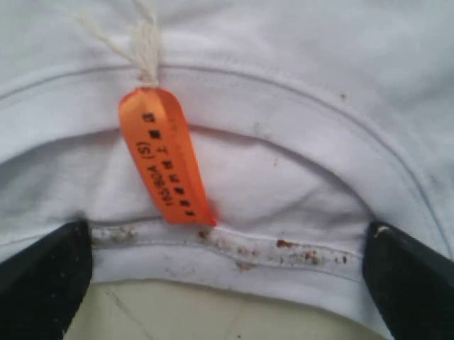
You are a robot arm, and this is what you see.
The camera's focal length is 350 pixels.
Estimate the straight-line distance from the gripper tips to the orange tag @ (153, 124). approx. 5.3 centimeters
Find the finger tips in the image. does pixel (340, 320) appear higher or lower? lower
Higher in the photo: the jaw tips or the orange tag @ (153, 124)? the orange tag @ (153, 124)
